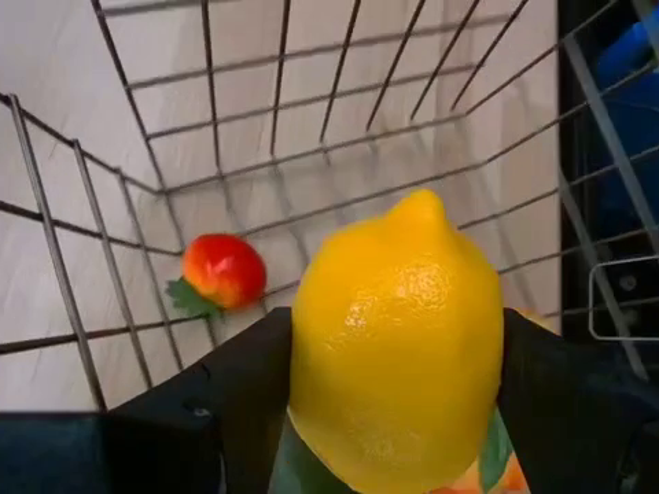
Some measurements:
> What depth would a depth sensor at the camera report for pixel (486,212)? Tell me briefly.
0.249 m from the camera.
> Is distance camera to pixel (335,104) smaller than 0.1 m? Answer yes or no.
no
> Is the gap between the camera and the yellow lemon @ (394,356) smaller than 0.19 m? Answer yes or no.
yes
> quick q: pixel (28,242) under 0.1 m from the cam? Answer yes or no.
no
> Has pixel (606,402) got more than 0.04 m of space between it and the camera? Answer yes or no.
yes
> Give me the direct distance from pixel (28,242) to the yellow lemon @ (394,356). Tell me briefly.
Just about 0.157 m.
